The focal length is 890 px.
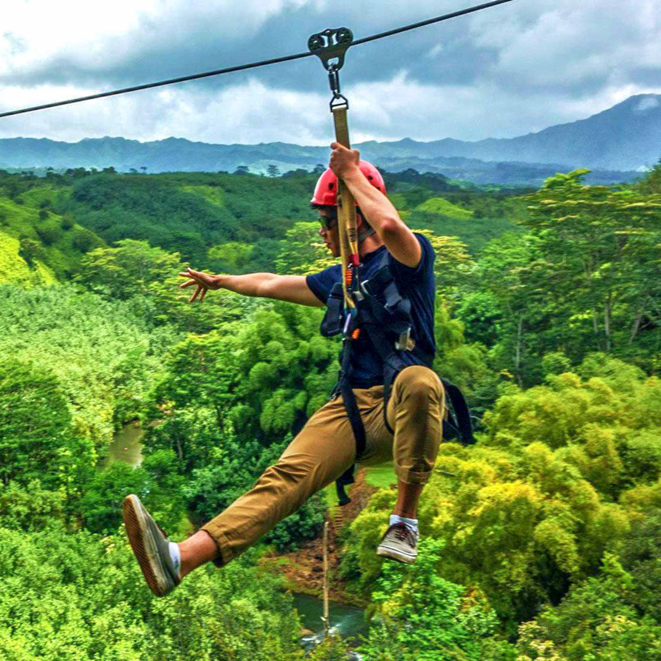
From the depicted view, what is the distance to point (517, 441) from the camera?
1791 centimetres

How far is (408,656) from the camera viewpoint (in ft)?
44.7

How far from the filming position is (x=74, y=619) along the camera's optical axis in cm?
1672

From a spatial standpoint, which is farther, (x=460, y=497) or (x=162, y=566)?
(x=460, y=497)

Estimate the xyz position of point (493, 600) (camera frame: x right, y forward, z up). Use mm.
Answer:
(2899, 15828, -4802)

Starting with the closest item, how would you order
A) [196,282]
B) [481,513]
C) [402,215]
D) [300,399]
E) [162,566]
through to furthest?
1. [162,566]
2. [196,282]
3. [481,513]
4. [300,399]
5. [402,215]

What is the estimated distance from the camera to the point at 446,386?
3.35 m

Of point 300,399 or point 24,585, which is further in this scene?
point 300,399

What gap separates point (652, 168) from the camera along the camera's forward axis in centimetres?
3675

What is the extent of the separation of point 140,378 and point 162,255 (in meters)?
19.6

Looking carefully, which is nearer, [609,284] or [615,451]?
[615,451]

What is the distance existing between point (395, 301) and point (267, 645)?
1369 cm

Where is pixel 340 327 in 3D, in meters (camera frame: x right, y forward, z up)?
(0.04, 3.34, 0.01)

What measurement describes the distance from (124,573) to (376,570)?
5113mm

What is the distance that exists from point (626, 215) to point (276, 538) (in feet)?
43.4

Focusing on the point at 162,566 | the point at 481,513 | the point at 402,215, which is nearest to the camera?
the point at 162,566

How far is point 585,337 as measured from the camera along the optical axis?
26141mm

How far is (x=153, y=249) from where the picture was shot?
53.5 m

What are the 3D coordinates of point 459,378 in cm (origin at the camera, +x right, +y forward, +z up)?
(349, 2420, -130)

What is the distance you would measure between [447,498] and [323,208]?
13.6 metres

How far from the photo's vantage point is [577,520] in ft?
51.3

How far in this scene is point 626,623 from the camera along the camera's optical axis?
13273 millimetres

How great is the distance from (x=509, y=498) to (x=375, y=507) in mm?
2982
